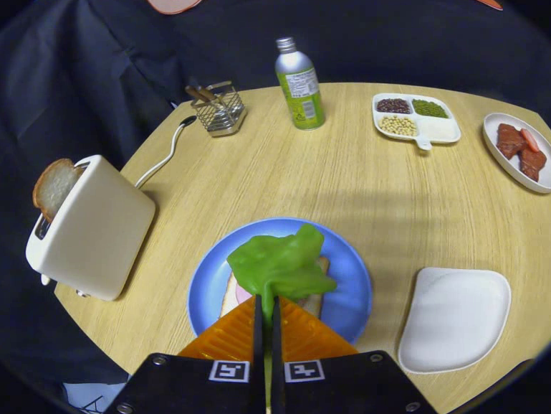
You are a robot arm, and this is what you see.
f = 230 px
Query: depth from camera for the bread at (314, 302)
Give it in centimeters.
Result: 20.1
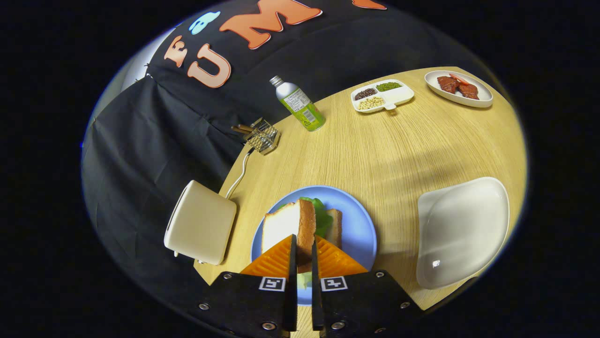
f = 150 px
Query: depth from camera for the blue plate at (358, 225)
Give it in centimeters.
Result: 16.5
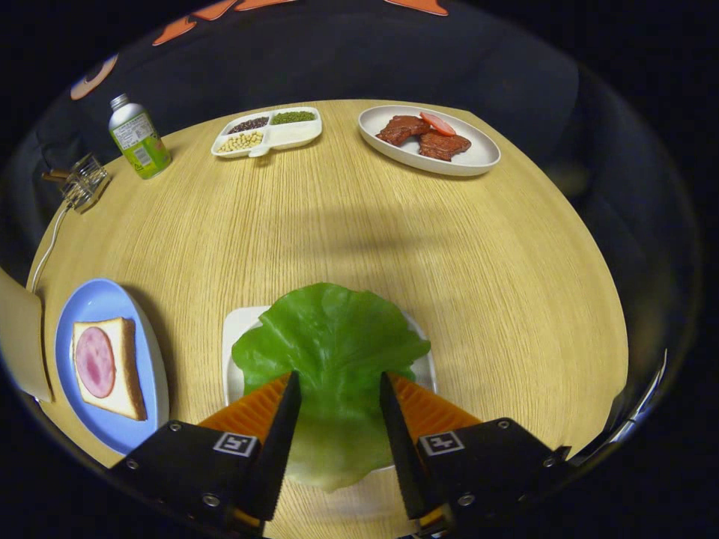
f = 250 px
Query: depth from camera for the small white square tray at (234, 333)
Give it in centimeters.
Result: 15.3
